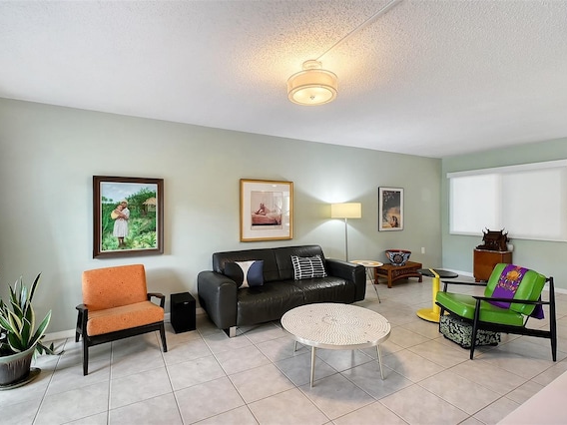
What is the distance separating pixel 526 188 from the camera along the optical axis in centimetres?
506

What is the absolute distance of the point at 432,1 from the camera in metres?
1.62

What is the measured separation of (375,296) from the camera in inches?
181

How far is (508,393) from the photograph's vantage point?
2151 millimetres

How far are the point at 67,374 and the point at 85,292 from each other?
2.39 feet

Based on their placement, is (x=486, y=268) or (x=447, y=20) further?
(x=486, y=268)

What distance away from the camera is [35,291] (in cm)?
304

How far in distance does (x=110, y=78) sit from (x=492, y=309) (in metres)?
4.03

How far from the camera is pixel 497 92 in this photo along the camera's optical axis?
285 centimetres

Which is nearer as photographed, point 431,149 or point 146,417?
point 146,417

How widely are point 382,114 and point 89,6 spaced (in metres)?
2.91

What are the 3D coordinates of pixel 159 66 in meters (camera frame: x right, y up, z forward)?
(-0.98, 1.15, 2.31)

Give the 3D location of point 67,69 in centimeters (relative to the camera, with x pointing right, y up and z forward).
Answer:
(-174, 115, 235)

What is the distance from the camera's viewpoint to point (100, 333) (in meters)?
2.55

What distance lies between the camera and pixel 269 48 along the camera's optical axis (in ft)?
6.74

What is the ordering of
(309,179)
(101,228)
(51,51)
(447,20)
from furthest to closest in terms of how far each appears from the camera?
(309,179) → (101,228) → (51,51) → (447,20)

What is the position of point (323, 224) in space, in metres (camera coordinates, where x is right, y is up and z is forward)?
(0.68, -0.21, 4.93)

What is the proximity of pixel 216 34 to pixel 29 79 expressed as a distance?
6.11 ft

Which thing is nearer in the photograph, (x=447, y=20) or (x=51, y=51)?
(x=447, y=20)

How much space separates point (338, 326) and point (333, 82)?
195 centimetres

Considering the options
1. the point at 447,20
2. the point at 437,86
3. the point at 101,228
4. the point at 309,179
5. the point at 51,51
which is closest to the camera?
the point at 447,20

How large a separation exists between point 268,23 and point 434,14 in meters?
0.98

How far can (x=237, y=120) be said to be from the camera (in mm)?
3666
